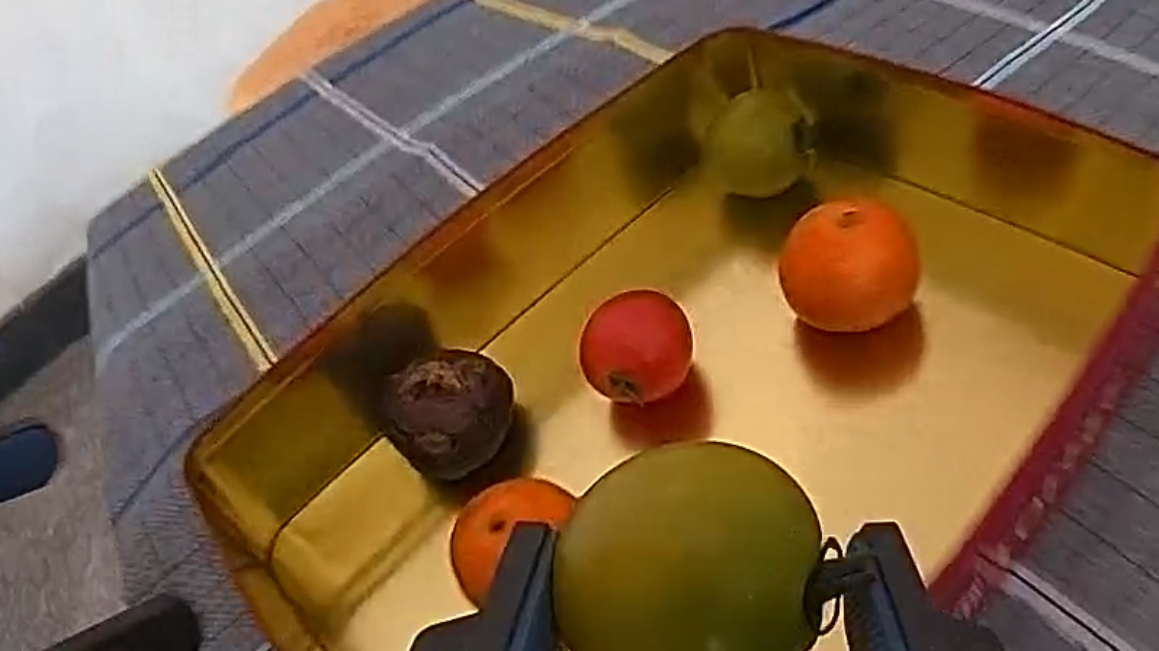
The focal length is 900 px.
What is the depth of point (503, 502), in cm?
20.9
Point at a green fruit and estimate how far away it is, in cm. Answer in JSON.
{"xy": [687, 597], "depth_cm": 9.8}
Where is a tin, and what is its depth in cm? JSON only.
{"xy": [1072, 435], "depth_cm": 18.5}
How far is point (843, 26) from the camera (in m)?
0.388
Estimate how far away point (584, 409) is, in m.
0.266
